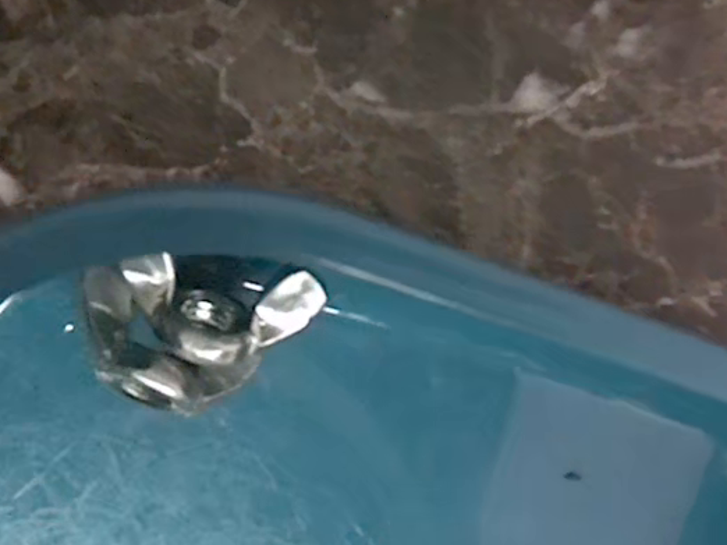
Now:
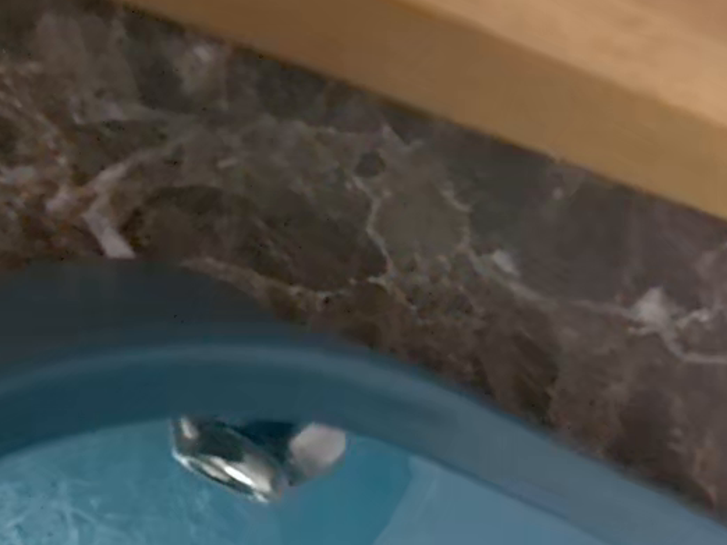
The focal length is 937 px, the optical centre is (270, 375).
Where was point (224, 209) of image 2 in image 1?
[82, 116]
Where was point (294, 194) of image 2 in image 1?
[142, 84]
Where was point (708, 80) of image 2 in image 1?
out of view
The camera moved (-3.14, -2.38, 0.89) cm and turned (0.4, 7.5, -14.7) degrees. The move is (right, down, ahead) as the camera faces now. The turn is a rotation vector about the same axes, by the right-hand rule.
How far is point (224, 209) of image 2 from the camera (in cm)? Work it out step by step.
Same point in image 1: (82, 116)
Lens distortion: small, but non-square pixels can throw off triangulation
Estimated depth ≈ 13.5 cm
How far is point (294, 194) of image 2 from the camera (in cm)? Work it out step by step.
Same point in image 1: (142, 84)
Lens distortion: small, but non-square pixels can throw off triangulation
Estimated depth ≈ 13.7 cm
